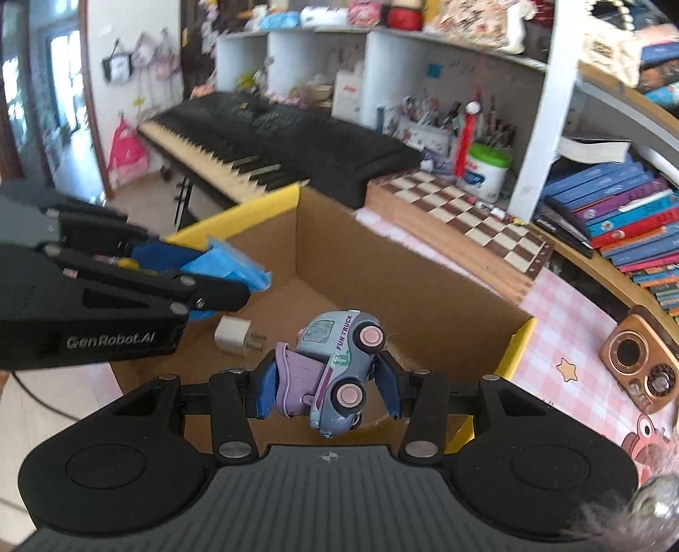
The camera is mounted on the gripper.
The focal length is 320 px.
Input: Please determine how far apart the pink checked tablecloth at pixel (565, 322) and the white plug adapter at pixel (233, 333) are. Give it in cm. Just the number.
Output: 41.2
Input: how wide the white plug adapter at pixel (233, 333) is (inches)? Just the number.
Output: 1.3
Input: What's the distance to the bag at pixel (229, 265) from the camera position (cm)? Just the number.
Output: 16.6
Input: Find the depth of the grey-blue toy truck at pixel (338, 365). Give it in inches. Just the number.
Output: 4.8
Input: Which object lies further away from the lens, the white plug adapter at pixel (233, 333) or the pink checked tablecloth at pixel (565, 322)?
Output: pink checked tablecloth
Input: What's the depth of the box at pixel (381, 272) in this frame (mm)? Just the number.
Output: 265
